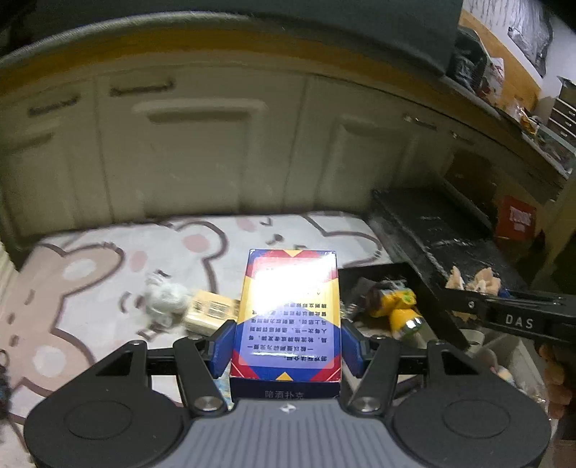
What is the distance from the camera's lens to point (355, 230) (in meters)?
0.572

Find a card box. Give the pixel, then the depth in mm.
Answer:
(291, 309), 137 mm

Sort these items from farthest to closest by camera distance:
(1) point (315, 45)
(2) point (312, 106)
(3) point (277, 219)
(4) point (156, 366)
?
1. (3) point (277, 219)
2. (2) point (312, 106)
3. (1) point (315, 45)
4. (4) point (156, 366)

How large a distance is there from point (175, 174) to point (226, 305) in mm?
256

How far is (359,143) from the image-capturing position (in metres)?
0.496

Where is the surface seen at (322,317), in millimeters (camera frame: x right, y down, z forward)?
(17, 22, 134)

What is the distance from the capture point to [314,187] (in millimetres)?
542

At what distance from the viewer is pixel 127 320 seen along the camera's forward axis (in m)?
0.314

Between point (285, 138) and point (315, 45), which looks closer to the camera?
point (315, 45)

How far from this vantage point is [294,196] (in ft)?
1.782

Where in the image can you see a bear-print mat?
(89, 273)

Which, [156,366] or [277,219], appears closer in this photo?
[156,366]

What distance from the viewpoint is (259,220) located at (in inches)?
20.88

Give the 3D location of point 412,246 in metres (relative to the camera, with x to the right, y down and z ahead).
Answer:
(0.229, -0.050, 0.468)

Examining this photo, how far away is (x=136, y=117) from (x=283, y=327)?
1.310 ft

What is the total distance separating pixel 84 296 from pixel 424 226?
607 mm

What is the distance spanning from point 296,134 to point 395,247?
286 millimetres

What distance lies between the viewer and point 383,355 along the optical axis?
90 millimetres

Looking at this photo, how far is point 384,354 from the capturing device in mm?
91
